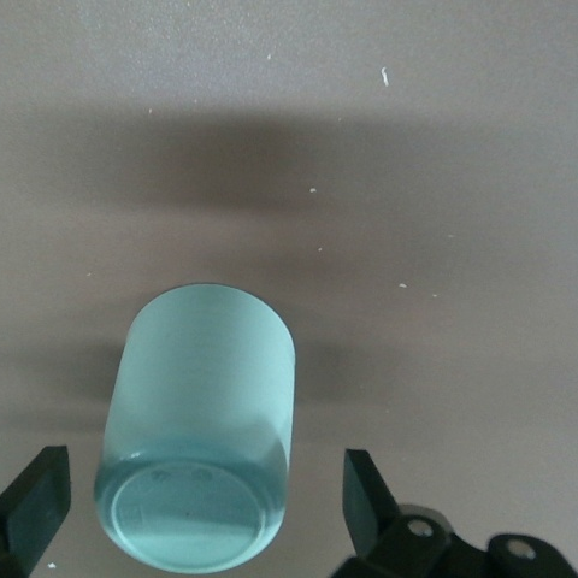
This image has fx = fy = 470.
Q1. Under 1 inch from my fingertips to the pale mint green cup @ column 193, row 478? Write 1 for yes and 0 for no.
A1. 0

